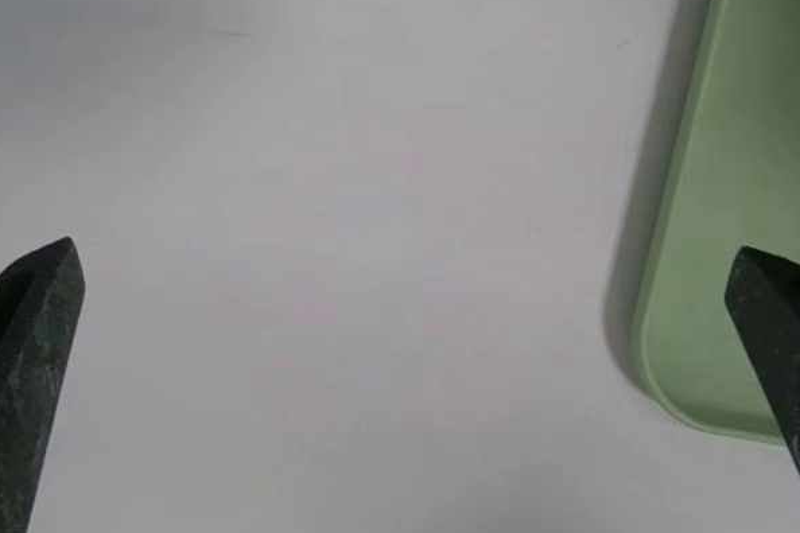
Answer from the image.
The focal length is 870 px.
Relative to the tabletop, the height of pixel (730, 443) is 0 in.
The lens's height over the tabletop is 11 in.
